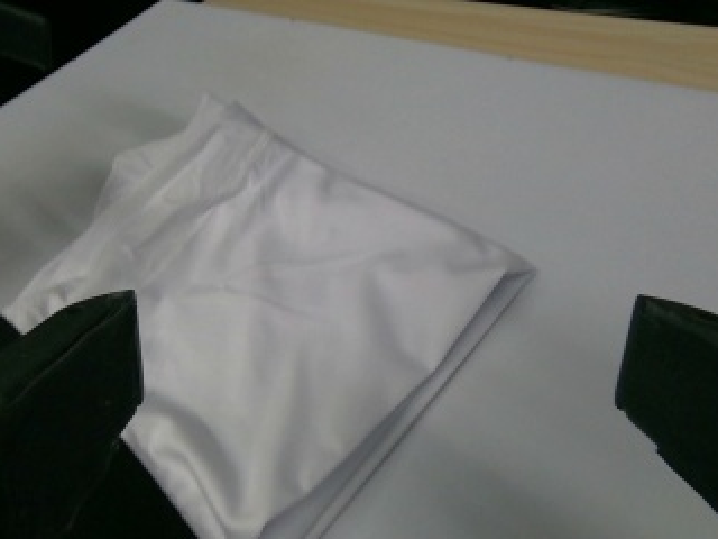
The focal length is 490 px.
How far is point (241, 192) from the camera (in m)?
0.277
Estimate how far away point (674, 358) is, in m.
0.074
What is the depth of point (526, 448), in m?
0.158
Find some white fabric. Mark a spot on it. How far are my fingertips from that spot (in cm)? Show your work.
Where the fingertips would meet: at (367, 298), depth ≈ 11.2 cm
White fabric: at (321, 297), depth ≈ 21.8 cm
Ahead = object depth - fingertip depth = 21.8 - 11.2 = 10.6 cm
Right of the fingertips ≈ -1.2 cm
Down from the fingertips ≈ 0.6 cm
Distance = √(ahead² + right² + down²) = √(10.6² + (-1.2)² + 0.6²) = 10.7 cm
